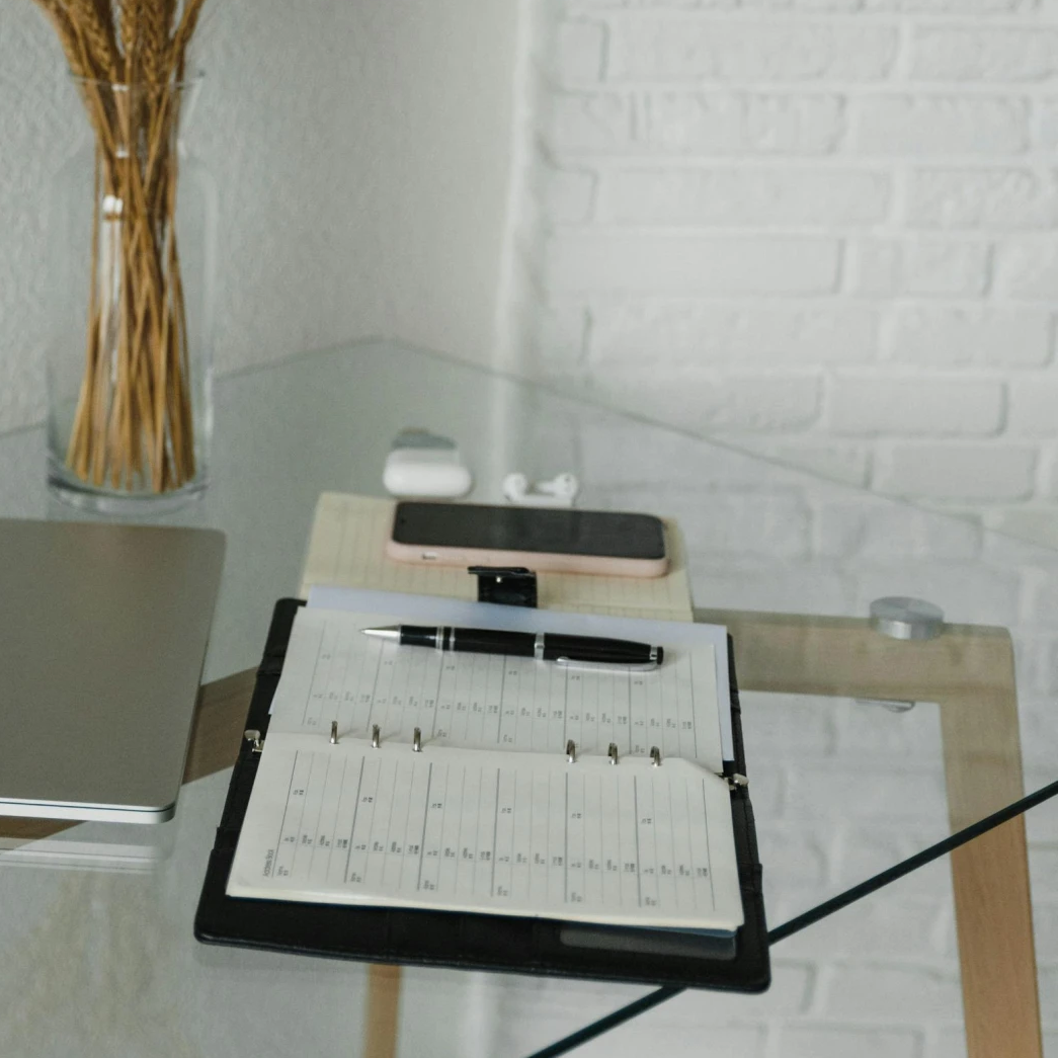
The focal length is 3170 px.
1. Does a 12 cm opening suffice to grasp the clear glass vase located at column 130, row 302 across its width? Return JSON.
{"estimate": true}
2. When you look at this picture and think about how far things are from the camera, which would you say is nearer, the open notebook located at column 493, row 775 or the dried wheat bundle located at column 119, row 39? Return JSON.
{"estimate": "open notebook"}
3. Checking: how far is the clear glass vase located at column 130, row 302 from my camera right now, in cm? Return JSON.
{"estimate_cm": 155.1}
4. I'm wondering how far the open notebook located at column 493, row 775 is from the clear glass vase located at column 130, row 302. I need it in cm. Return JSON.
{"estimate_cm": 37.4}
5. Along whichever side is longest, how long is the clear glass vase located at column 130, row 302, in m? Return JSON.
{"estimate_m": 0.207}
